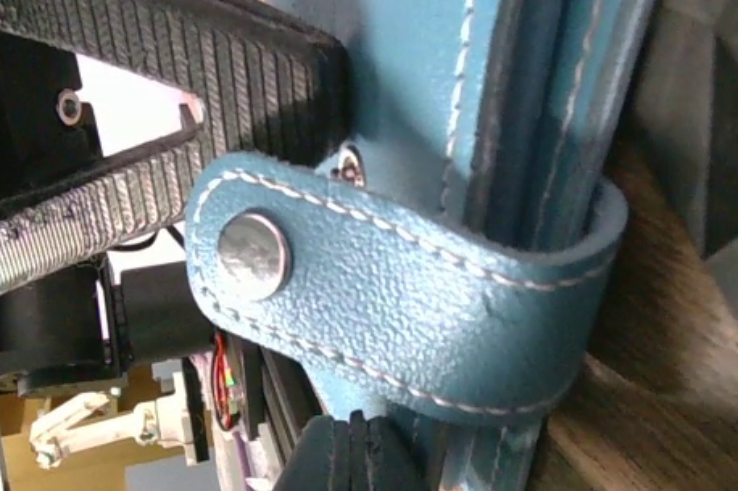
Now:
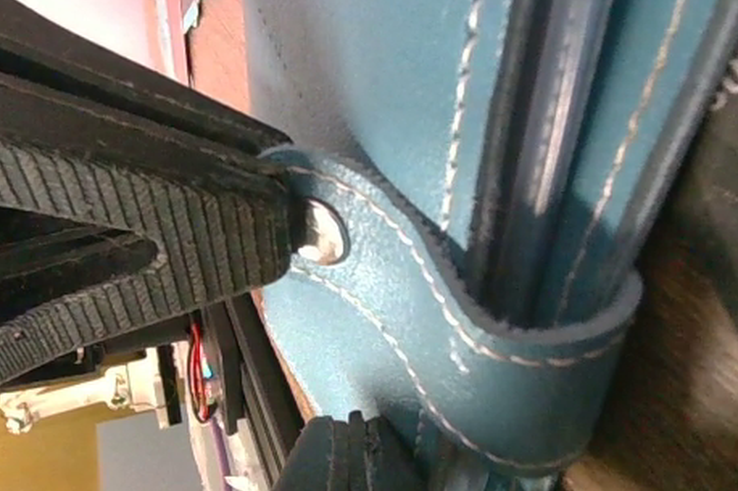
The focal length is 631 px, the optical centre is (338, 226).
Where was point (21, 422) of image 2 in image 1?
[51, 457]
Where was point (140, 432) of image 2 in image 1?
[168, 475]
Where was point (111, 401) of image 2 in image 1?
[140, 437]
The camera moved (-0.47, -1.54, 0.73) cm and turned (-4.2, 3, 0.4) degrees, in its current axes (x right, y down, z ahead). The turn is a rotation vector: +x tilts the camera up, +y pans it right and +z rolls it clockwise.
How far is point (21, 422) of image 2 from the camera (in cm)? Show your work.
In image 1: (51, 457)
Lens distortion: small
With the camera's turn undone = (51, 457) rotated by (4.2, -3, -0.4) degrees = (19, 413)
Parallax in y = 413 - 422 = -9 px, too small to triangulate
Estimated depth: about 128.8 cm
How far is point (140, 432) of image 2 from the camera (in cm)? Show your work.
In image 1: (168, 475)
Lens distortion: small
With the camera's turn undone = (168, 475) rotated by (4.2, -3, -0.4) degrees = (139, 428)
Parallax in y = 428 - 432 = -4 px, too small to triangulate
Estimated depth: about 425.5 cm
